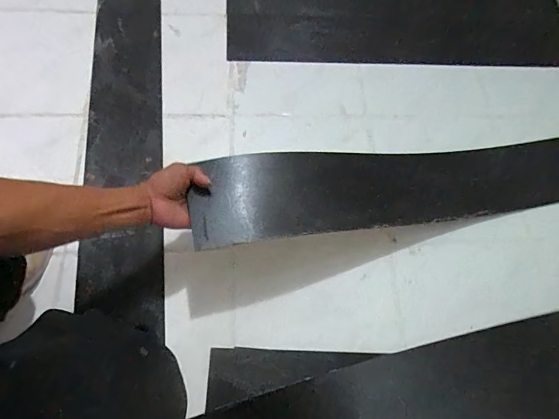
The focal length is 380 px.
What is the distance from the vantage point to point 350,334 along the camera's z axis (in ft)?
2.174

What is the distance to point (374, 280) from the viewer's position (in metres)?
0.710

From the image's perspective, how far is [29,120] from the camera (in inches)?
30.99

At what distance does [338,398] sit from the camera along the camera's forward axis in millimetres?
459

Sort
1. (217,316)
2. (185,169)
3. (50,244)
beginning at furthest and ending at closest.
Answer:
(217,316), (185,169), (50,244)

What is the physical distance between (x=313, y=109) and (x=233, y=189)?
312 millimetres

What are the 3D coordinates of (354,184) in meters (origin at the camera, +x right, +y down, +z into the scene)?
(0.132, -0.043, 0.664)

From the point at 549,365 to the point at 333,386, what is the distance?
0.295m

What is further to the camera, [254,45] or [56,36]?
[254,45]

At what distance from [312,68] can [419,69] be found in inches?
10.41

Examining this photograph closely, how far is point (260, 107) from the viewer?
818mm

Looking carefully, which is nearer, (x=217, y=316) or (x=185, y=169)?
(x=185, y=169)

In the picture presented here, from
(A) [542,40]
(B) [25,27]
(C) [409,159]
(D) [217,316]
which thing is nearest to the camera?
(D) [217,316]

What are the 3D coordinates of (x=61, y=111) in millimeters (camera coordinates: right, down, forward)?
(-465, -210, 809)

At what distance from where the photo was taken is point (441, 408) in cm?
44.2

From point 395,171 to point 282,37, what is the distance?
0.565m

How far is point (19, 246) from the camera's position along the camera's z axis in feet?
1.398

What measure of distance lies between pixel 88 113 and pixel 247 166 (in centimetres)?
42.1

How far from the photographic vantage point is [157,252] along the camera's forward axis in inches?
27.58

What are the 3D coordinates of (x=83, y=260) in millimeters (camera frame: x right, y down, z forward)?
(-354, 92, 682)

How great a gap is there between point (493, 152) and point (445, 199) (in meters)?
0.217

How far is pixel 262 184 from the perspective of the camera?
2.037 ft

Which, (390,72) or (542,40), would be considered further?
(542,40)
